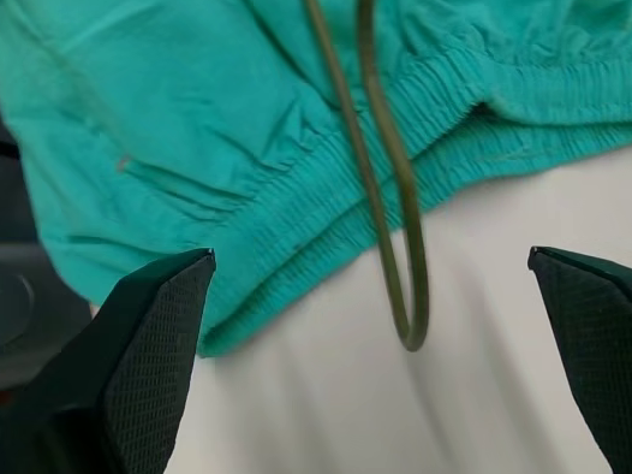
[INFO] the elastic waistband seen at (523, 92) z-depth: 16.2 centimetres
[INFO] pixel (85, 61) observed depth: 15.1 centimetres
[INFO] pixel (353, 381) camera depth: 17.8 centimetres
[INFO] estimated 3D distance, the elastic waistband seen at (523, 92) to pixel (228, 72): 10.2 centimetres
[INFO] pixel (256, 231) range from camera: 15.9 centimetres
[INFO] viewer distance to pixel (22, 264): 32.4 centimetres
